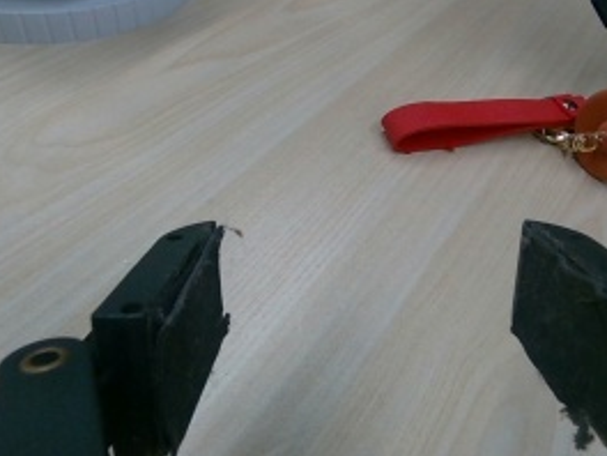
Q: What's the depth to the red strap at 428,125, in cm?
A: 21.7cm
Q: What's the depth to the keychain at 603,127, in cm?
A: 21.9cm
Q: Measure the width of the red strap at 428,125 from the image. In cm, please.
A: 1.8cm
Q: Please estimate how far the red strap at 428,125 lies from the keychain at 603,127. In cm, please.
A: 7.8cm
